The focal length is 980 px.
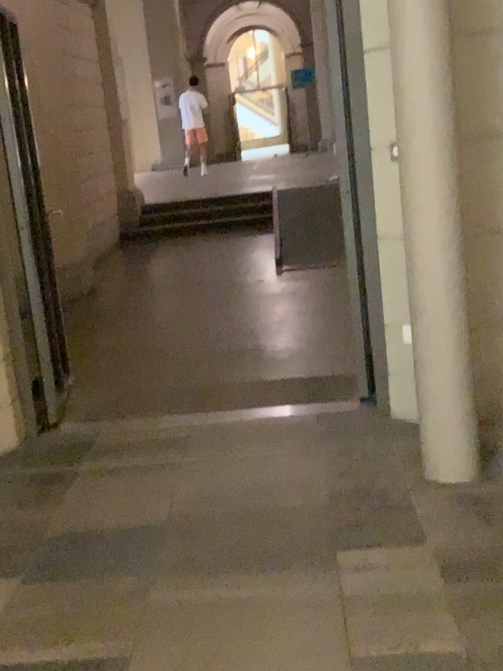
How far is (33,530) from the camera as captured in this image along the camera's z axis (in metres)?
3.64

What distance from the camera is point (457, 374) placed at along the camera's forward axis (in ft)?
12.4

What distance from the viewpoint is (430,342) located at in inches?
146

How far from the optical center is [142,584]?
10.3ft

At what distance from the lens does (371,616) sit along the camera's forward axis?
283cm

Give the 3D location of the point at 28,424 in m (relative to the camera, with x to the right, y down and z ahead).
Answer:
(-1.10, 0.44, 4.78)

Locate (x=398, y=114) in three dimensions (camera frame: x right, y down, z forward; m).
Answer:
(0.52, -0.78, 3.46)

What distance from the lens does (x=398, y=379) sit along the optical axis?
4.42 metres

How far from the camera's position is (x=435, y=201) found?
3561 mm

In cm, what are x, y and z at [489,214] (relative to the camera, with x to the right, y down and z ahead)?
(98, -50, 407)

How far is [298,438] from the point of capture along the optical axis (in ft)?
14.4

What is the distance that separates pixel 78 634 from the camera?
2857 millimetres

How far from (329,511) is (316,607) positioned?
695mm
